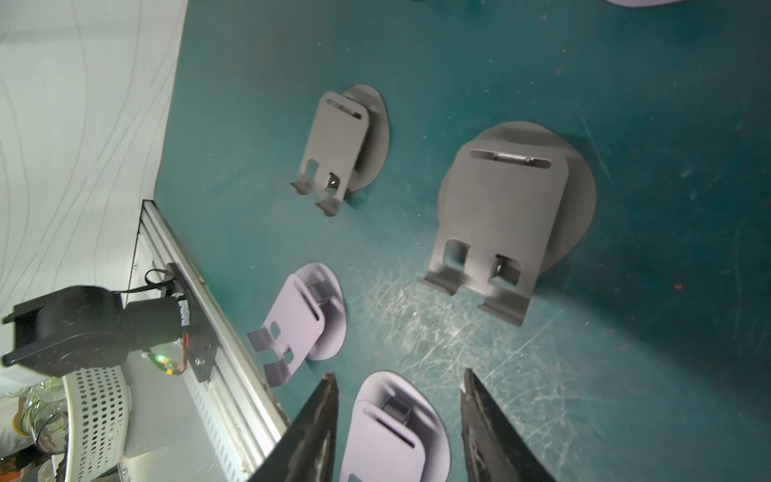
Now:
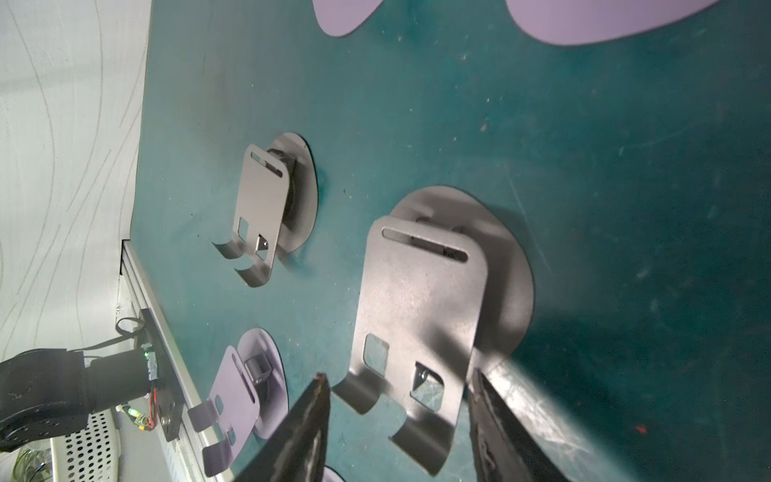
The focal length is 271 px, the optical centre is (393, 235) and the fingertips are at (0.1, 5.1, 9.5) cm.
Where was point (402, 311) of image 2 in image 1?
[484, 216]
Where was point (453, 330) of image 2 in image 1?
[533, 224]
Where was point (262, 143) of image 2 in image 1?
[337, 92]
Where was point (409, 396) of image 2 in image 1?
[488, 282]
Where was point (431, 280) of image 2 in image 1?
[514, 187]
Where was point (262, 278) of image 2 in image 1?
[333, 211]
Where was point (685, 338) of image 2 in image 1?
[716, 216]
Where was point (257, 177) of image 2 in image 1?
[333, 121]
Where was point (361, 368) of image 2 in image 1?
[441, 268]
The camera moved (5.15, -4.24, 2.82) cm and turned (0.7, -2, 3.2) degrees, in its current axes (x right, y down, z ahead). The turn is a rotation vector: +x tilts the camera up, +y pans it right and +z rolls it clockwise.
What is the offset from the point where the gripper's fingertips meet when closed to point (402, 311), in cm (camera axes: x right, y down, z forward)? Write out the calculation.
Same point in image 1: (484, 216)
Lens distortion: small
With the camera's turn undone = (484, 216) rotated by (-0.7, 2, -3.2) degrees = (493, 214)
Shift in y = 214 - 311 = -97 px
Pixels from centre = 214 - 235 = -21 px
Depth = (focal length * move down - pixels from centre * move ahead) / shift = (271 * (-4.24) - (-21) * 2.82) / (-97) = (-1149.04 - (-59.22)) / (-97) = -1089.82 / (-97) = 11.2 cm
Right of the camera ≈ 0.4 cm
Down from the camera ≈ 2.9 cm
From the fingertips = (right, down, depth) - fingertips = (0.4, 2.9, 11.2) - (0.1, 5.1, 9.5) = (0.3, -2.2, 1.7) cm
Would the fingertips close on that exact spot? no
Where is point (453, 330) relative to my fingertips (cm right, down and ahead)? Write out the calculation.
Same point in image 1: (533, 224)
Lens distortion: small
With the camera's turn undone = (533, 224) rotated by (-0.7, 2, -3.2) degrees = (544, 219)
Shift in y = 219 - 330 = -111 px
Pixels from centre = 219 - 235 = -16 px
Depth = (focal length * move down - pixels from centre * move ahead) / shift = (271 * (-4.24) - (-16) * 2.82) / (-111) = (-1149.04 - (-45.12)) / (-111) = -1103.92 / (-111) = 9.9 cm
Right of the camera ≈ 2.2 cm
Down from the camera ≈ 3.3 cm
From the fingertips = (right, down, depth) - fingertips = (2.2, 3.3, 9.9) - (0.1, 5.1, 9.5) = (2.1, -1.8, 0.4) cm
Would the fingertips close on that exact spot? maybe
